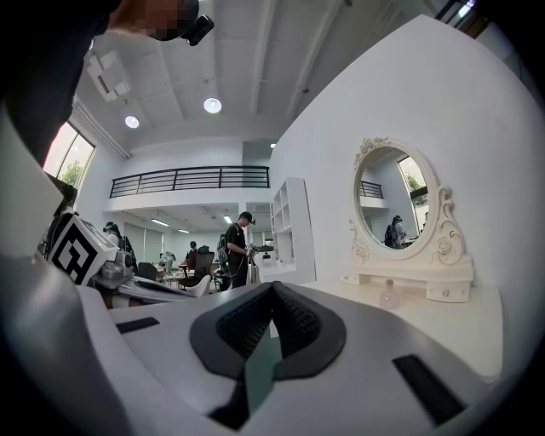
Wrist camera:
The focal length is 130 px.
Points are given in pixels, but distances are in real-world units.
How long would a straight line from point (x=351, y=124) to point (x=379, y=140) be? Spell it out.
Thirty-two centimetres
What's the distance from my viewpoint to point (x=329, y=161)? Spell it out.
One hundred seven centimetres
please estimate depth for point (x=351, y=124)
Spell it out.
Seventy-three centimetres
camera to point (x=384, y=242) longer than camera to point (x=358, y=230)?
Nope
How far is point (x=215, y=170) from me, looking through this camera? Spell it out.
Three hundred seventy-eight centimetres
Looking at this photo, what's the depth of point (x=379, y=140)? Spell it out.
Fifty-three centimetres
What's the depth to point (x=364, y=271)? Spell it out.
Sixty-one centimetres
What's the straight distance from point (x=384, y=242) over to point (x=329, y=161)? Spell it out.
Eighty-two centimetres
